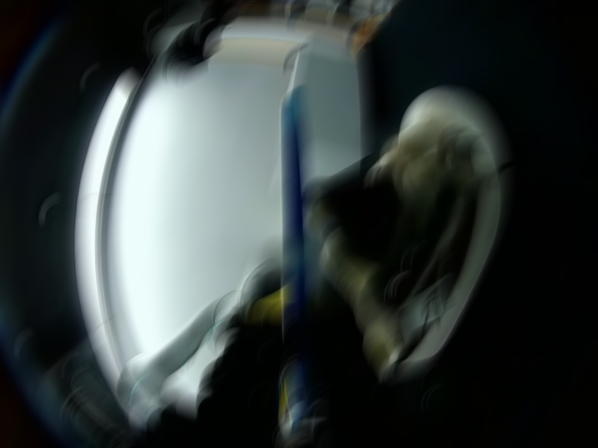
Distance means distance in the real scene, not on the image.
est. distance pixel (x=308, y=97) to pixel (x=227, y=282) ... 1.472 m
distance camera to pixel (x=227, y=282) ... 1.450 m
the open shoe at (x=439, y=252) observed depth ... 0.097 m
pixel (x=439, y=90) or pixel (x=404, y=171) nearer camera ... Pixel (x=404, y=171)
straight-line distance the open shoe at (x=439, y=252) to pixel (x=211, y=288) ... 1.642 m
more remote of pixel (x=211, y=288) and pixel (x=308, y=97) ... Pixel (x=211, y=288)
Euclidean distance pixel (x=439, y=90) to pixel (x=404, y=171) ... 0.152 m
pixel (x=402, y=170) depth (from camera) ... 0.108 m
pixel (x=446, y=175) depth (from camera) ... 0.093 m
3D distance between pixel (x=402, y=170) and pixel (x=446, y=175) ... 0.029 m
